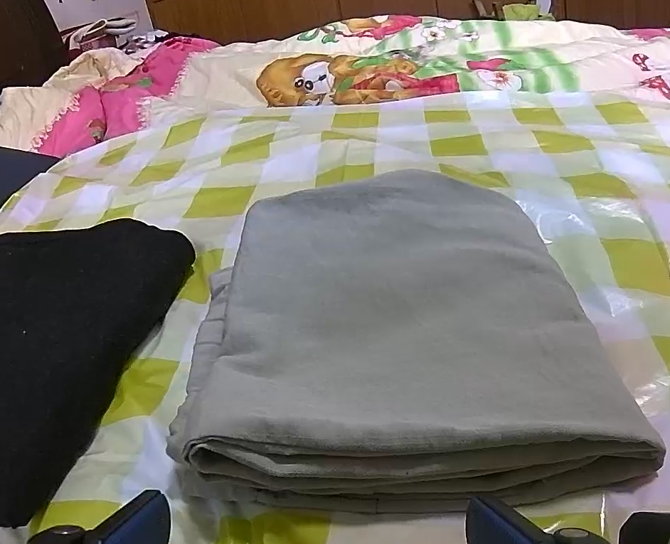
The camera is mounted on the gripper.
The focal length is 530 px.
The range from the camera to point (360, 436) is 17.9 centimetres.
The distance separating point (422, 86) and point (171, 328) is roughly 51.7 centimetres.
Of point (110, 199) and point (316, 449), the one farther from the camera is point (110, 199).
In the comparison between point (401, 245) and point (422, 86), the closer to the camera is point (401, 245).
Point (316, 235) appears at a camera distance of 30.9 centimetres.
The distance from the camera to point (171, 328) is 33.0 centimetres.
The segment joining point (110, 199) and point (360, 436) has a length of 43.9 centimetres.
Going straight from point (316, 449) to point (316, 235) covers 15.5 centimetres.
